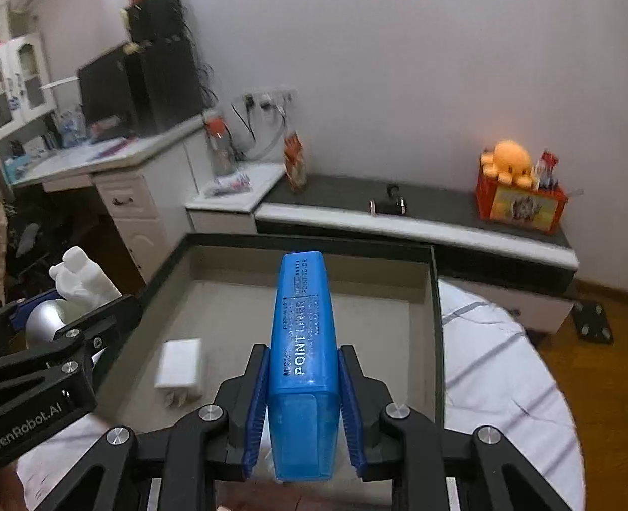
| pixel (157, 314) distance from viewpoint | 29.2 cm |
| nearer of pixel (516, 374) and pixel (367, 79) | pixel (516, 374) |
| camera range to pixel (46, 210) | 128.0 cm |
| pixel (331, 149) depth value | 122.9 cm |
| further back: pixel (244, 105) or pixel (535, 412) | pixel (244, 105) |
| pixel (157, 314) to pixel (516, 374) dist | 36.3 cm |
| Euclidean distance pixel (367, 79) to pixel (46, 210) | 178.9 cm |
